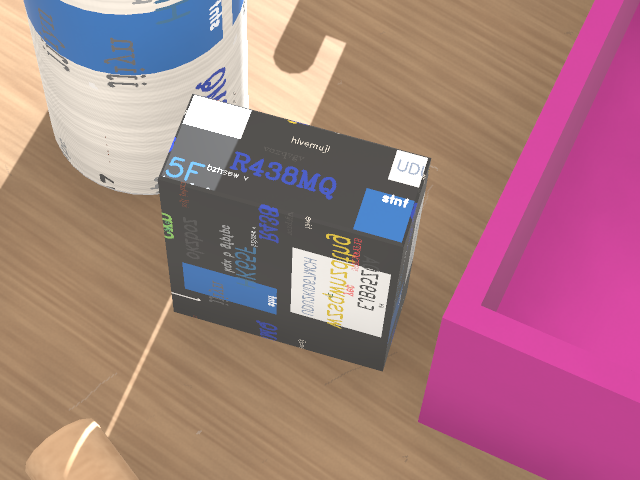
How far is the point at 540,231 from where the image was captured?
50.4 centimetres

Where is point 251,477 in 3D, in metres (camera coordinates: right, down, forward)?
(-0.021, 0.071, 0.465)

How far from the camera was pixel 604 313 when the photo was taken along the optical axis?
0.491m

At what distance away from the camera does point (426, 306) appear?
0.493 meters

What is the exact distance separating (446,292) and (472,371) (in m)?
0.071

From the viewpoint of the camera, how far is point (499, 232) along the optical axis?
1.382 ft

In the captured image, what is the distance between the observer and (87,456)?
440 millimetres

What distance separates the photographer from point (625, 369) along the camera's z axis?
403 millimetres

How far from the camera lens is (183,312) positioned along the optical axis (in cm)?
48.7

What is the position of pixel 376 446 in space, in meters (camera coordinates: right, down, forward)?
(0.017, 0.063, 0.471)

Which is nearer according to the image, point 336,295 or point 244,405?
point 336,295

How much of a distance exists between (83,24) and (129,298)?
0.336ft

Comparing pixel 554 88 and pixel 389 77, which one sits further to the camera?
pixel 389 77

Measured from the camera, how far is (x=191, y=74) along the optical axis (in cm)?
45.2

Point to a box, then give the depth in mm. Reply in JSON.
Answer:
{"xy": [290, 229], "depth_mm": 418}

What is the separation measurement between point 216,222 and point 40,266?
93 millimetres

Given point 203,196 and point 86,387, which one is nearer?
point 203,196

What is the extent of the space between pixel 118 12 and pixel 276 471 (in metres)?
0.146
